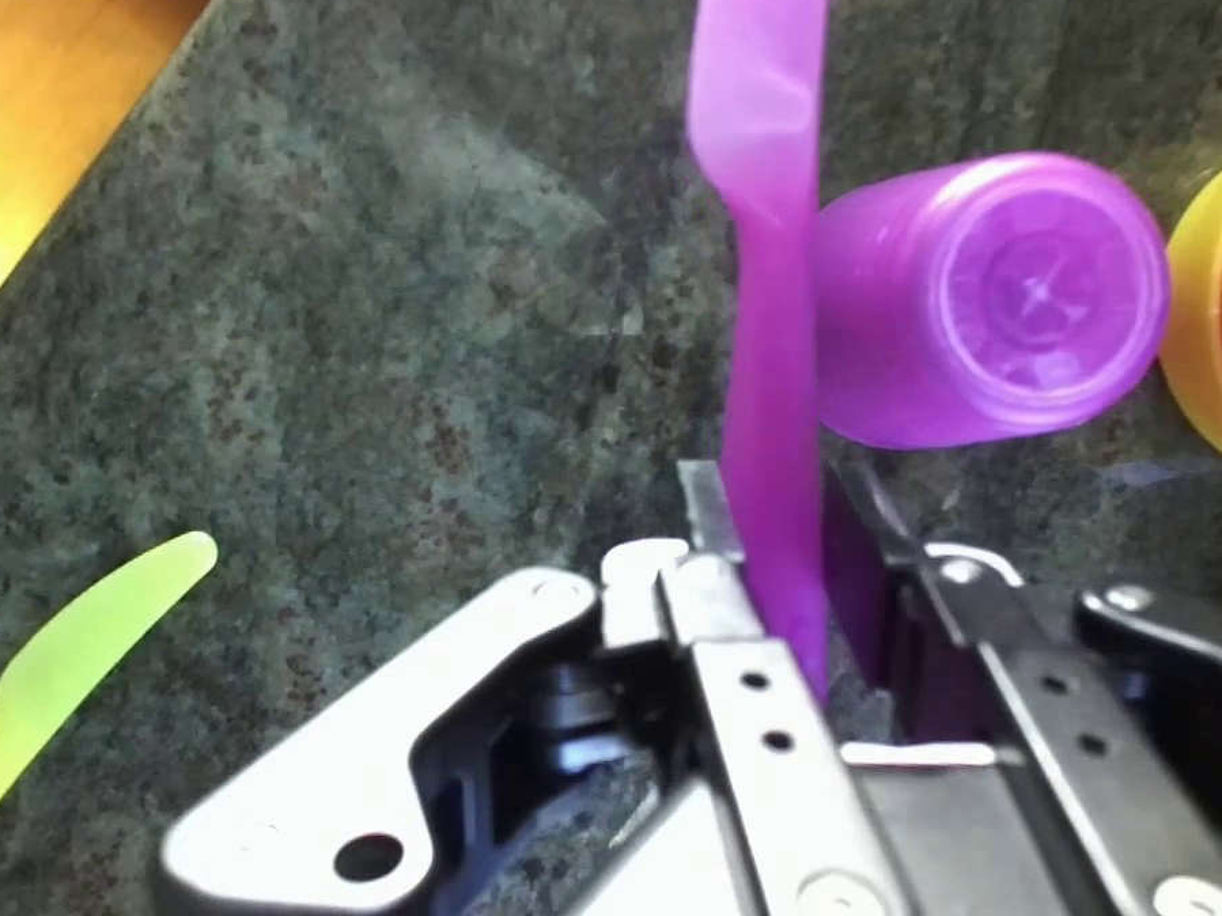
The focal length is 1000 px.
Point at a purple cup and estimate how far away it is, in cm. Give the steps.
Position in the image: (994, 288)
Edge pixels: (967, 163), (1007, 436)
Size in the image = √((1007 − 967)² + (436 − 163)²) = 276 px
True size ≈ 5.7 cm
Distance from the camera = focal length × true size ÷ size in the image = 1000 × 5.7 ÷ 276 = 20.7 cm
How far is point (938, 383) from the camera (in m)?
0.205
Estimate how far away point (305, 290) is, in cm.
28.0
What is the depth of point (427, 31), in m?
0.276
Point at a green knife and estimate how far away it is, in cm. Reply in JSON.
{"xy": [87, 635], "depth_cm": 28.3}
